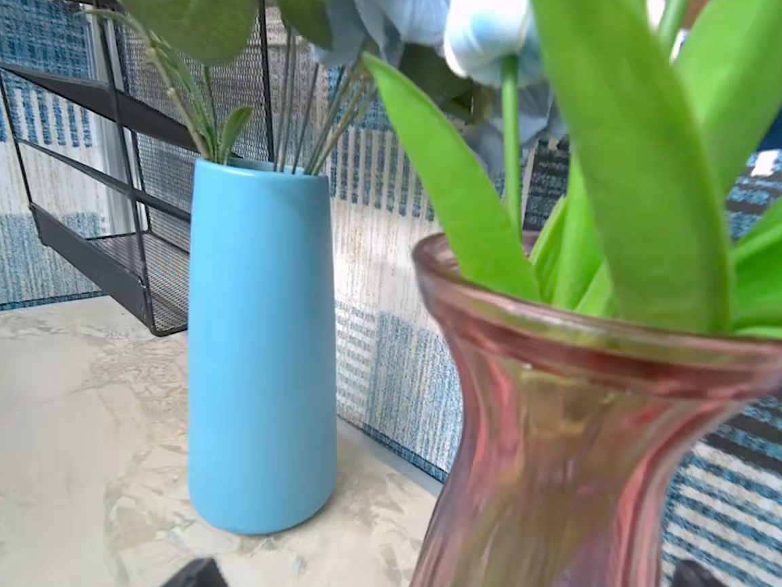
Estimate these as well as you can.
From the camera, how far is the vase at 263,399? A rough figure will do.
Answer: Around 27 cm.
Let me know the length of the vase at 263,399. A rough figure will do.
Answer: Around 21 cm.
